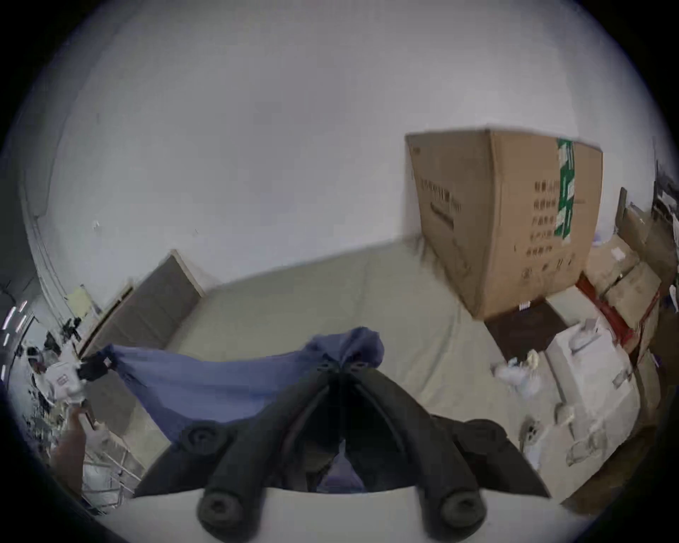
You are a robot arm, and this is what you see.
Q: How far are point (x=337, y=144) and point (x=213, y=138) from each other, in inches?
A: 25.2 in.
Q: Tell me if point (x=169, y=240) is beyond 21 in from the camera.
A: Yes.
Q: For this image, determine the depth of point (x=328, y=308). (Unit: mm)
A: 761 mm.
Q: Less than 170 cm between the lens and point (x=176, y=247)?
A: Yes.
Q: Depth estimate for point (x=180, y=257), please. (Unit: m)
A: 1.116 m.
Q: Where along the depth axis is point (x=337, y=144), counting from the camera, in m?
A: 0.781 m.
